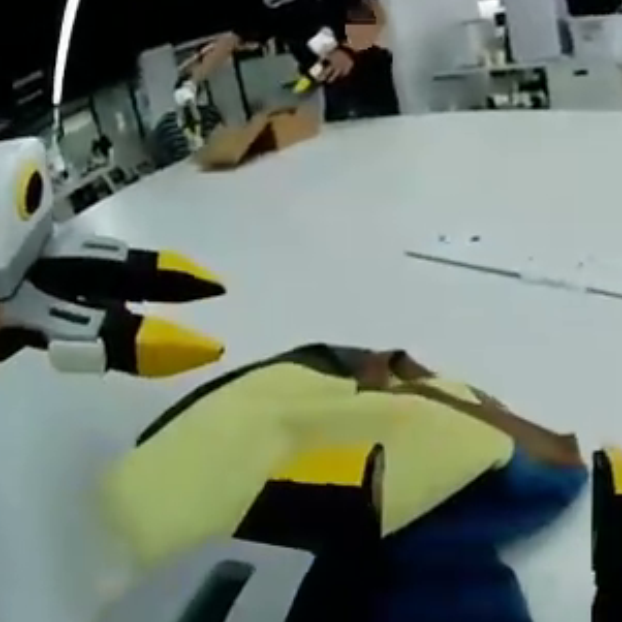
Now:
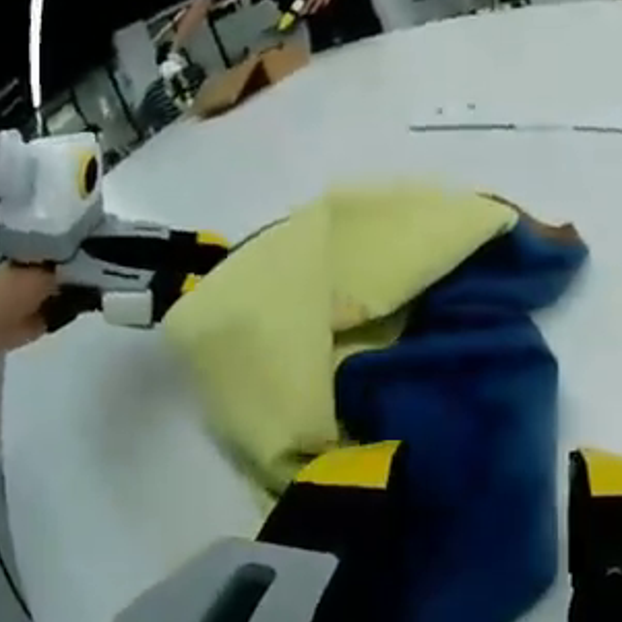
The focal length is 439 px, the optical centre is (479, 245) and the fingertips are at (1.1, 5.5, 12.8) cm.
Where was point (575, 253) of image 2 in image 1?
[574, 480]
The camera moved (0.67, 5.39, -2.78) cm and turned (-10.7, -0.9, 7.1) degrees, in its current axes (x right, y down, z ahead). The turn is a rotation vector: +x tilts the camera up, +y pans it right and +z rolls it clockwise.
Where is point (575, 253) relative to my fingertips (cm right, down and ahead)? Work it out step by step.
In image 1: (574, 480)
Lens distortion: too large to triangulate
Depth ≈ 20.6 cm
Right of the camera = (x − centre x) × depth ÷ focal length = (575 − 479) × 20.6 ÷ 439 = 4.5 cm
Down from the camera = (y − centre y) × depth ÷ focal length = (253 − 245) × 20.6 ÷ 439 = 0.4 cm
From the fingertips = (right, down, depth) − fingertips = (4.5, 0.4, 20.6) − (1.1, 5.5, 12.8) = (3.4, -5.1, 7.8) cm
Would closing now pinch that exact spot? no
